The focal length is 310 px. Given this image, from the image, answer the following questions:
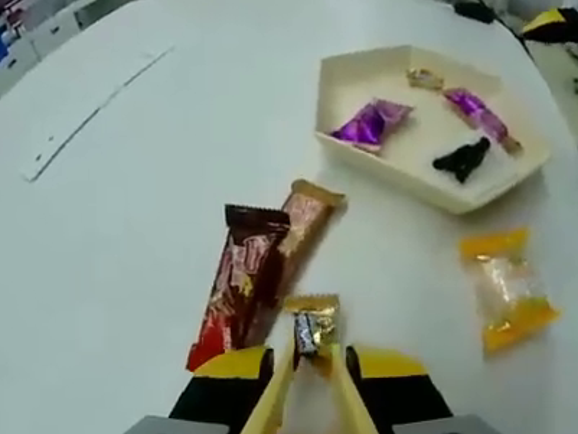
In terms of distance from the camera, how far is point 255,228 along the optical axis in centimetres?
16.0

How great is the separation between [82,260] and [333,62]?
0.913ft

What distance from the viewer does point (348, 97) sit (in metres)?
0.267

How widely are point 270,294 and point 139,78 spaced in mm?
362

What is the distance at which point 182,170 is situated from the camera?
0.771 ft

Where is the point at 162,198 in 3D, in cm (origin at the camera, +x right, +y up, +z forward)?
(-9.7, 1.4, 22.0)

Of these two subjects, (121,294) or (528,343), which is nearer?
(528,343)

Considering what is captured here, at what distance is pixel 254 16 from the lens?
1.492ft

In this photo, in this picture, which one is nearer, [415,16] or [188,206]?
[188,206]

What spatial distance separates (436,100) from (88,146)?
36.7cm

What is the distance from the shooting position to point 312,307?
15.1 centimetres

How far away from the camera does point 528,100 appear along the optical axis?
0.275m

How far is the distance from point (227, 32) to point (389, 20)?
0.269 metres

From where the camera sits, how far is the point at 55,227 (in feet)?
0.706

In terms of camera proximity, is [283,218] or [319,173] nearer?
[283,218]

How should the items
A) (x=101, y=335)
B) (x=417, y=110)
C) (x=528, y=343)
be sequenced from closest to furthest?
(x=528, y=343) → (x=101, y=335) → (x=417, y=110)

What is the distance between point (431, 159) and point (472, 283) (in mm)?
102

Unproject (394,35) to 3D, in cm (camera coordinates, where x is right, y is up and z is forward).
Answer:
(15.2, 26.9, 37.4)

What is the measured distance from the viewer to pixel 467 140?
225 millimetres

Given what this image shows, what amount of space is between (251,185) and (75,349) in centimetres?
17.4

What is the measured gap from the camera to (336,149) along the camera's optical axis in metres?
0.202

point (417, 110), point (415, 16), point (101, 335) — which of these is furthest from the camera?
point (415, 16)

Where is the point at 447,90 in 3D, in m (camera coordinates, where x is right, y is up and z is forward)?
(0.154, 0.125, 0.252)
